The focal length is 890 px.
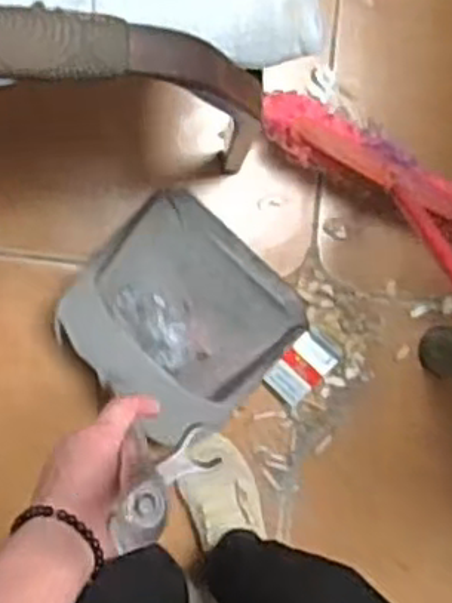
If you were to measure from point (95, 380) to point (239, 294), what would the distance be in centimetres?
22.7

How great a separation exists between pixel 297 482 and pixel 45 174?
53.0cm

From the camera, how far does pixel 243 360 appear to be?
121.0 centimetres

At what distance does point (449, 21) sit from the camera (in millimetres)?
1257

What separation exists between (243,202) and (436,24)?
0.38 metres

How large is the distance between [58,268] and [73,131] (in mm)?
200

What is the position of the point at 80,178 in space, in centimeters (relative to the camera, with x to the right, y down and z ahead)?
(-20.2, -17.1, 121.7)

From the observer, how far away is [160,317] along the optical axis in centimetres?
116.2

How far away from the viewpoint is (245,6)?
71.3 cm

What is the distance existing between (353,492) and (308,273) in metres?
0.29

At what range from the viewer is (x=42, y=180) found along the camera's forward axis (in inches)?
47.40

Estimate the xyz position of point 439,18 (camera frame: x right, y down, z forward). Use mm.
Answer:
(295, -396, 1256)

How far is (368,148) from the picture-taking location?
3.680ft

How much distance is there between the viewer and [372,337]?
1.24 m

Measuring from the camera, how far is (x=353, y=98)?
49.99 inches

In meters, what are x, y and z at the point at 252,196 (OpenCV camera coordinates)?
(0.034, -0.142, 1.196)

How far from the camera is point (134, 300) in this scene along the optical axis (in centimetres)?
118.1

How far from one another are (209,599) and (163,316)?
349mm
